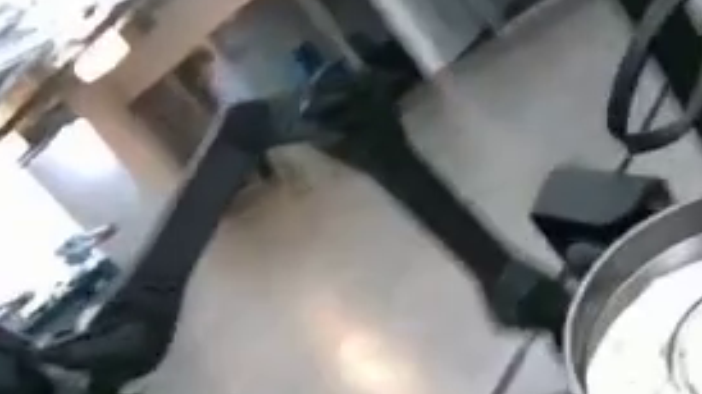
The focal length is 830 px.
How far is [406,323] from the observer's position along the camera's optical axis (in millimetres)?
3665

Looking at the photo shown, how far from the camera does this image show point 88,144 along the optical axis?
193.17 inches

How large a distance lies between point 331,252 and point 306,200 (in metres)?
0.845

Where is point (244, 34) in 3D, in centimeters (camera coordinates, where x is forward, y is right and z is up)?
(526.0, -59.2, 94.4)

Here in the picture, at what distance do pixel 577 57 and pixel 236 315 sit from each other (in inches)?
99.69

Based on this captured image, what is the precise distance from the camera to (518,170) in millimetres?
3930

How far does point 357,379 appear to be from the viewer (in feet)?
11.488

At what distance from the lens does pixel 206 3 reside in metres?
5.177

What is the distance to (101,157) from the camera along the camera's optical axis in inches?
192.93

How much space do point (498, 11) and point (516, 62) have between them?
1.564 ft

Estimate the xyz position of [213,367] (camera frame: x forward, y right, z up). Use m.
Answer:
(4.695, -0.734, -0.943)

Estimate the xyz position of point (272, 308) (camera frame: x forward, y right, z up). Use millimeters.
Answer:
(4973, -436, -658)

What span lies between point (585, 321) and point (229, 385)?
4.375m

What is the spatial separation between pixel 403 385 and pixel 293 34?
9.309 ft

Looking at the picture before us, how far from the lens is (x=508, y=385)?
2682 mm

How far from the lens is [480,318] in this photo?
10.671 ft

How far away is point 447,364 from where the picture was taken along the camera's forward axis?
10.186ft

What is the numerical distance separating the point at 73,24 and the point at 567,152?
2.758 metres
